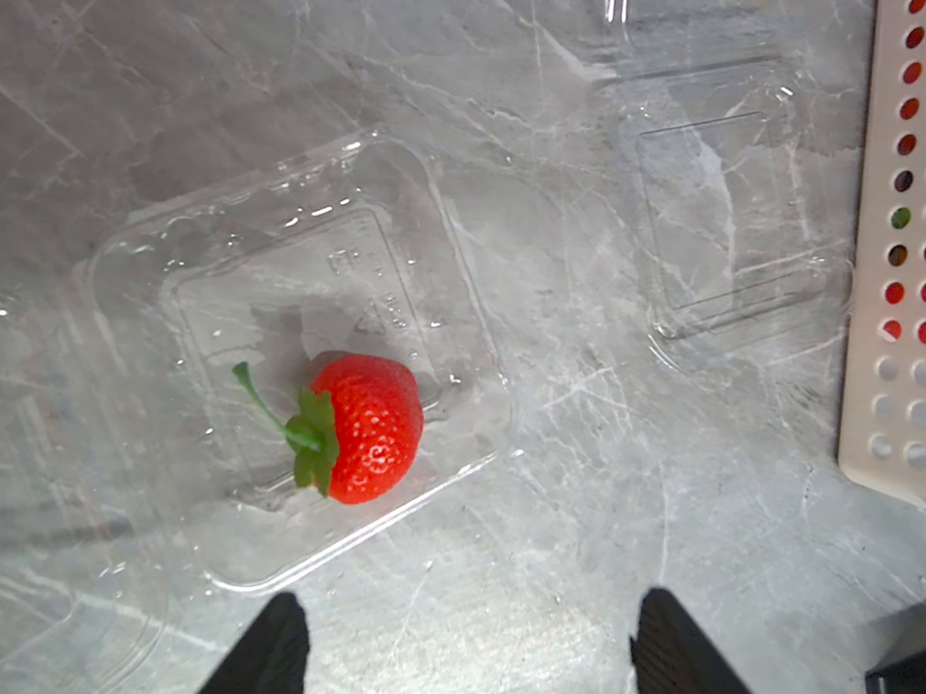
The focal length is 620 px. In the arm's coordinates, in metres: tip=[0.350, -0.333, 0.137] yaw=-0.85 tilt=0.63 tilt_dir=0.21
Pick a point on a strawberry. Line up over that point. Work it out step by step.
Strawberry: pixel (351, 436)
Going straight down, the gripper lands at: (380, 487)
Gap right in the image: about -0.009 m
Gap up in the image: about 0.014 m
Image right, in the arm's axes = (cos(yaw), sin(yaw)) = (cos(-0.85), sin(-0.85)) = (0.660, -0.751)
Image up, in the arm's axes = (-sin(yaw), cos(yaw)) = (0.751, 0.660)
Move = gap right * image right + gap up * image up = -0.009 * (0.660, -0.751) + 0.014 * (0.751, 0.660) = (0.005, 0.016) m
New position = tip + move = (0.350, -0.333) + (0.005, 0.016) = (0.355, -0.317) m
Distance to move = sqrt(0.005^2 + 0.016^2) = 0.017 m
Lined up to begin with (within 0.02 m)? 0.017 < 0.02, so yes
